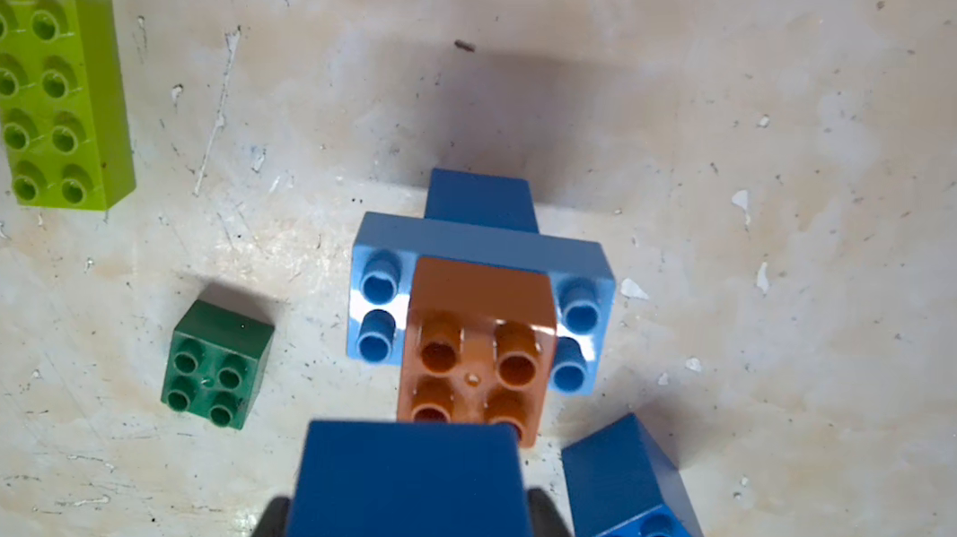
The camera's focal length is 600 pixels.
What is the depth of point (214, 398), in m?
0.217
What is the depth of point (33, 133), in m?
0.188
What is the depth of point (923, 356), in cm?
20.1
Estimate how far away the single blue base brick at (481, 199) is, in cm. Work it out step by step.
Actual span ≈ 3.2 cm
Edges: (428, 192), (533, 207)
Apparent span = √((533 - 428)² + (207 - 192)²) = 106 px
Depth = focal length · actual span / apparent span = 600 · 3.2 / 106 = 18.1 cm
